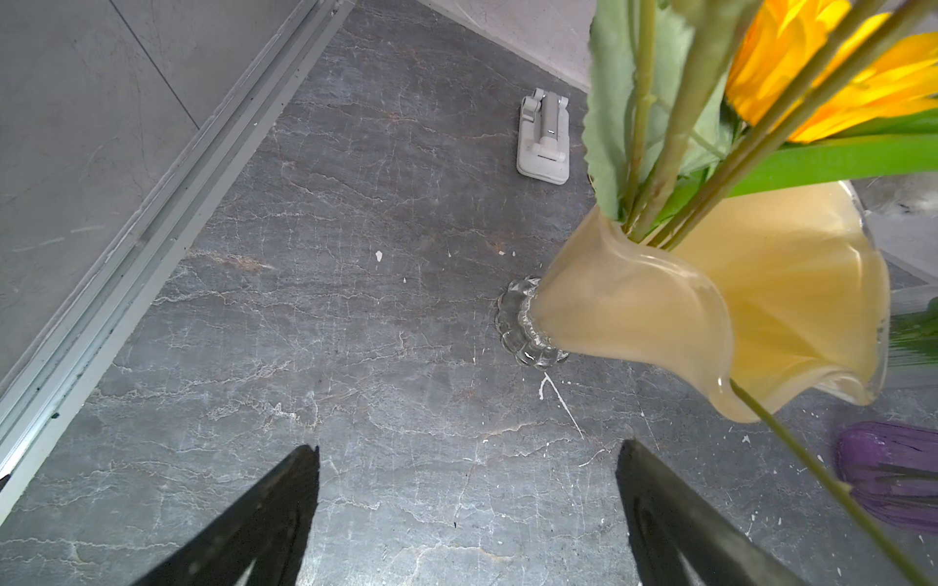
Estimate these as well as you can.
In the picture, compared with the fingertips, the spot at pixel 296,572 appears lower.
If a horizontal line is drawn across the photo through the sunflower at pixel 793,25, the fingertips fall below it.
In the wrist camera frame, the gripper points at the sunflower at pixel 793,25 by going up.
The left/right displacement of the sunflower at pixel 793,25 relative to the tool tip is 0.096 metres right.
